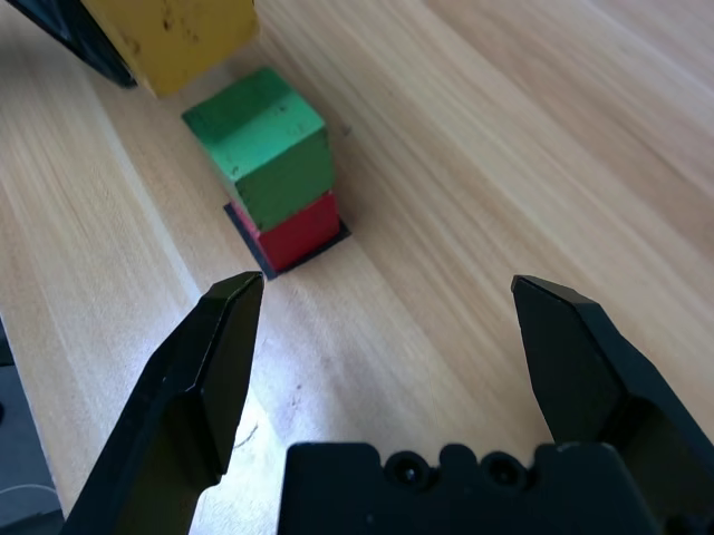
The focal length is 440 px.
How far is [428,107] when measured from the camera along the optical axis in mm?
262

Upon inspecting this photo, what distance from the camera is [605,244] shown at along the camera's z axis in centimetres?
21.8

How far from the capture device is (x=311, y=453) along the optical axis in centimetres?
6.2

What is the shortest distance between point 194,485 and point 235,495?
0.364 ft

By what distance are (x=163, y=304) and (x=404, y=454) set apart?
0.610 ft

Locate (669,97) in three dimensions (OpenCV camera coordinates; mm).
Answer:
(186, -99, 254)

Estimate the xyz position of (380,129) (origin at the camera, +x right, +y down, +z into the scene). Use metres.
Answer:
(0.017, -0.080, 0.257)

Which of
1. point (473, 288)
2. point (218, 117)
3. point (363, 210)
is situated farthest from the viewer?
point (363, 210)

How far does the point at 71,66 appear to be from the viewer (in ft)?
0.959

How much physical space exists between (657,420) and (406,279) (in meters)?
0.146

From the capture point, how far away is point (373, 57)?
0.282 m

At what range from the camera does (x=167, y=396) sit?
77 millimetres

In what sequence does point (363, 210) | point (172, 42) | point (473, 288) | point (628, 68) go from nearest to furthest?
point (172, 42) < point (473, 288) < point (363, 210) < point (628, 68)

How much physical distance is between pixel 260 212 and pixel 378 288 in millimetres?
73

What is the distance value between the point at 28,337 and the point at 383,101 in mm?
229

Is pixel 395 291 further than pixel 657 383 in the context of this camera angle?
Yes

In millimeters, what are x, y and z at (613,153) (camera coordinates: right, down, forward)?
(144, -63, 241)

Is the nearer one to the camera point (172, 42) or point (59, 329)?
point (172, 42)

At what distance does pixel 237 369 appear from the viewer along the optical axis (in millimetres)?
102

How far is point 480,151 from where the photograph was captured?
0.247 meters

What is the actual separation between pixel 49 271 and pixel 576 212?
0.909 feet

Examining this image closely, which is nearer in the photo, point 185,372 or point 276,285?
point 185,372

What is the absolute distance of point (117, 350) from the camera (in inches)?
8.24
